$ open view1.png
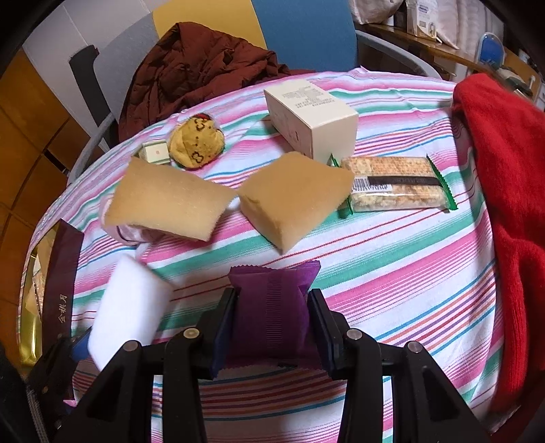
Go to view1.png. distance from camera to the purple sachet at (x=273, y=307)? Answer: 9.8 cm
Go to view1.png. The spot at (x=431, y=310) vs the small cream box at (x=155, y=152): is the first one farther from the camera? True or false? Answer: false
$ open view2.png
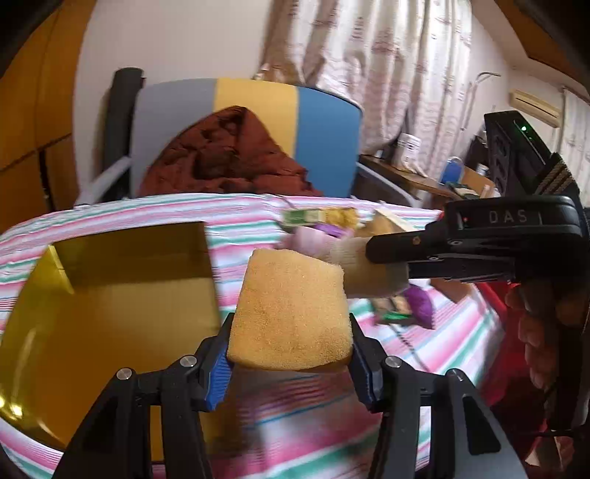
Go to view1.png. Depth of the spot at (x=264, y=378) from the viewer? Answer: 11.8 cm
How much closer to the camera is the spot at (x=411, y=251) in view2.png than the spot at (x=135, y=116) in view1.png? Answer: 49.1 cm
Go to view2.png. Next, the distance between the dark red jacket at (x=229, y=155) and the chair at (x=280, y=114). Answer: 32.8 cm
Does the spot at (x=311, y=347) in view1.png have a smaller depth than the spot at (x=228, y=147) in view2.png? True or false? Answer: true
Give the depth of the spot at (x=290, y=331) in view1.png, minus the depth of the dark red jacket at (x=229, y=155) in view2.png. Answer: -70.1 cm
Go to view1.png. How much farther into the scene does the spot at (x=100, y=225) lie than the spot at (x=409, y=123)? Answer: 3.6 cm
